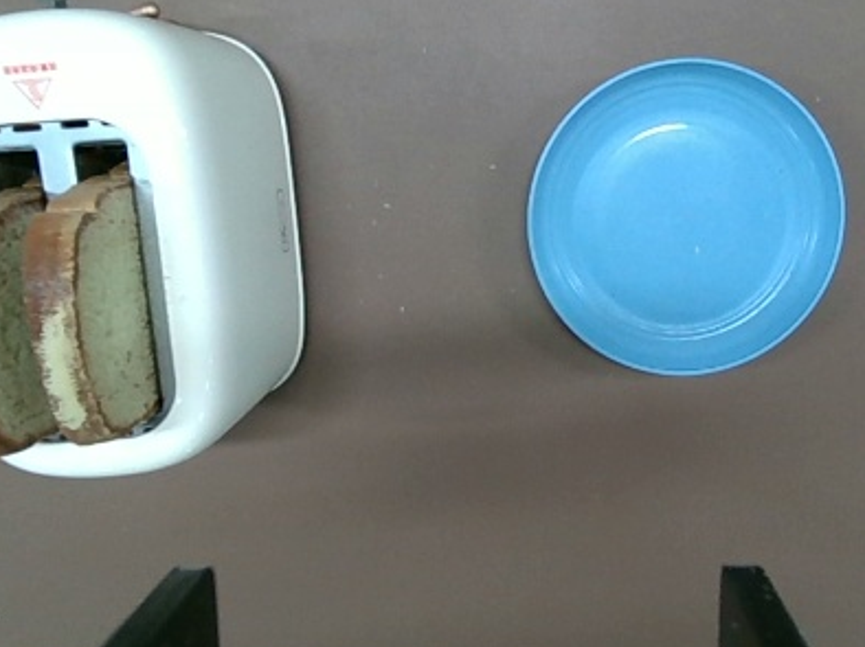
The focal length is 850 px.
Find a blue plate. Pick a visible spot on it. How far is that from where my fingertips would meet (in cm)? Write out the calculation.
Where the fingertips would meet: pixel (471, 585), depth ~ 16.4 cm
Blue plate: pixel (686, 200), depth ~ 54.6 cm
Forward = object depth - fingertip depth = 54.6 - 16.4 = 38.2 cm
Right of the fingertips ~ 11.3 cm
Down from the fingertips ~ -10.3 cm
Distance = sqrt(forward**2 + right**2 + down**2) = sqrt(38.2**2 + 11.3**2 + (-10.3)**2) = 41.1 cm
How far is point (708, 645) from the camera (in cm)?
60.0
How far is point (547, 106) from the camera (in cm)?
54.1
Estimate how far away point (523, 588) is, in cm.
59.2
